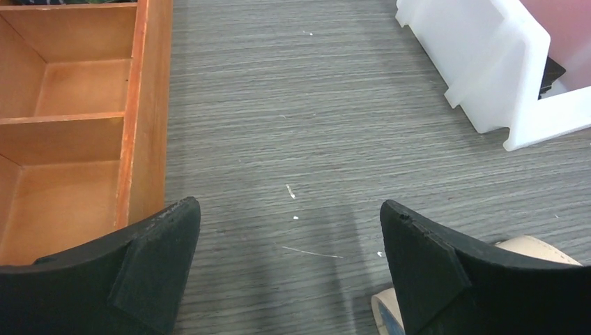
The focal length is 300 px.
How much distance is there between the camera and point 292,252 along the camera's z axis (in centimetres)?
18.0

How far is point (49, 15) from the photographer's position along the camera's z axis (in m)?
0.19

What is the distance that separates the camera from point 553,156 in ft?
0.73

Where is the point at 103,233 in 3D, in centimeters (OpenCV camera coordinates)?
(-11.3, 3.8, 17.5)

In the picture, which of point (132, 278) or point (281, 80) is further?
point (281, 80)

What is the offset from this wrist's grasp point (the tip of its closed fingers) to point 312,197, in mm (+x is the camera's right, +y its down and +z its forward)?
(14, 0, 47)

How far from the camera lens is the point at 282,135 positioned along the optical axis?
0.703 ft

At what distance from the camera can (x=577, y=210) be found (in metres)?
0.20

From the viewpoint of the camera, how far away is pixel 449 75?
0.24 metres

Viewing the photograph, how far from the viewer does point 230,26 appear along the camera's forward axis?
257 millimetres

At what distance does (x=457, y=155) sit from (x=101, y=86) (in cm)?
26.2

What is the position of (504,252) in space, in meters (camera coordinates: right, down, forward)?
(0.057, 0.023, 0.081)

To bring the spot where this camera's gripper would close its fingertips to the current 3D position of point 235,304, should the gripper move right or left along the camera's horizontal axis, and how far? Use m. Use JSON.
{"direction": "left", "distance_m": 0.031}

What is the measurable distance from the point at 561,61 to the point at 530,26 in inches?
4.99

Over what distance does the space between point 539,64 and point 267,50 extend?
7.23 inches

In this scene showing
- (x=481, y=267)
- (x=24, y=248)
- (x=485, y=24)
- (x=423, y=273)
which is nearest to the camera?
(x=481, y=267)

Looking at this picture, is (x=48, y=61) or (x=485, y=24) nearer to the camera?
(x=485, y=24)

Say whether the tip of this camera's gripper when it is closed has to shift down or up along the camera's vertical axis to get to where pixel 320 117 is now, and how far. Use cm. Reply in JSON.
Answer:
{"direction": "up", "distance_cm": 5.6}

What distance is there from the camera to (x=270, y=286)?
0.562 ft

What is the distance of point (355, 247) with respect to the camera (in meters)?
0.18

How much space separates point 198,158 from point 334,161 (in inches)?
3.63

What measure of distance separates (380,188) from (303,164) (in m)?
0.05

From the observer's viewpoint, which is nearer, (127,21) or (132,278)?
(132,278)

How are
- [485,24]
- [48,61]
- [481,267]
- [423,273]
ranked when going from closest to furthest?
1. [481,267]
2. [423,273]
3. [485,24]
4. [48,61]

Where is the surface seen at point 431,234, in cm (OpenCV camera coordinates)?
(4.4, 2.1, 9.6)

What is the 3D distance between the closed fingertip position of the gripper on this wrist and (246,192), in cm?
5.4

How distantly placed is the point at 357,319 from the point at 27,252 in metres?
0.19
